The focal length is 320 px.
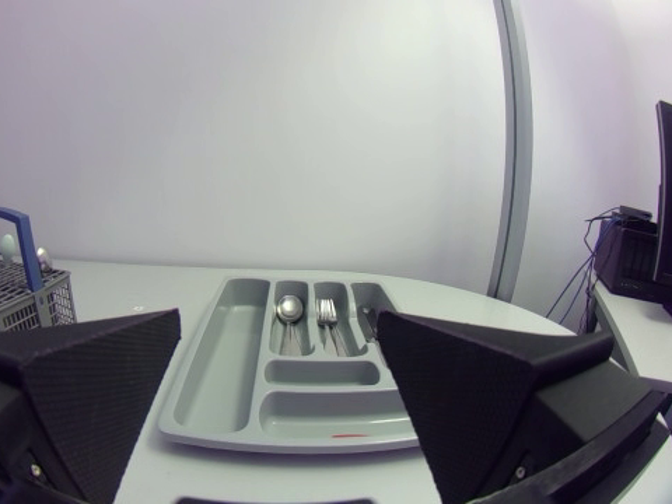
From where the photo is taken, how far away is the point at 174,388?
0.888ft

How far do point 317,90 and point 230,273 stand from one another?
0.495 metres

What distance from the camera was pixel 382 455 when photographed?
0.857 ft

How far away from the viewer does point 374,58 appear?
2.337 ft

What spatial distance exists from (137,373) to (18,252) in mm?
1082

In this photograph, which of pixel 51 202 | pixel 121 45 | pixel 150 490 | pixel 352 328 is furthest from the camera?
pixel 51 202

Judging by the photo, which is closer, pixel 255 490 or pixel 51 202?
pixel 255 490

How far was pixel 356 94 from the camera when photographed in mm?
730

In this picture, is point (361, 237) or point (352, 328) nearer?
point (352, 328)

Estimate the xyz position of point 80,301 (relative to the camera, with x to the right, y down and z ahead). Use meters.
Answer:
(-0.484, 0.106, 0.464)

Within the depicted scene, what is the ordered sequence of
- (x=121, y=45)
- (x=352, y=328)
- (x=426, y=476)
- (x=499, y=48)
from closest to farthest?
(x=426, y=476) → (x=352, y=328) → (x=121, y=45) → (x=499, y=48)

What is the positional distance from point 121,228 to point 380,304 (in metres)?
0.667

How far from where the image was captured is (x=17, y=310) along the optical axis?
0.672 feet

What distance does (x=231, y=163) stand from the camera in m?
0.714

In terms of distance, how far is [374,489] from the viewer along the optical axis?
0.725ft

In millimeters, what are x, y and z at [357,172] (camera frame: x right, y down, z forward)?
(58, -197, 785)

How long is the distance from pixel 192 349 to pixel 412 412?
32.1 cm

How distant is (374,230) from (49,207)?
92.8cm

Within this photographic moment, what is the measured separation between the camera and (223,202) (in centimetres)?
73.4

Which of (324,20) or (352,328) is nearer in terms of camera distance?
(352,328)

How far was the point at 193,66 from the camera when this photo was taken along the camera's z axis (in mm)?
626

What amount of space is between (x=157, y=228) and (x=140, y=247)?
2.86 inches

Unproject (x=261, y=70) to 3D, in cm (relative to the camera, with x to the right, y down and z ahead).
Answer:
(-16.7, -43.9, 66.6)
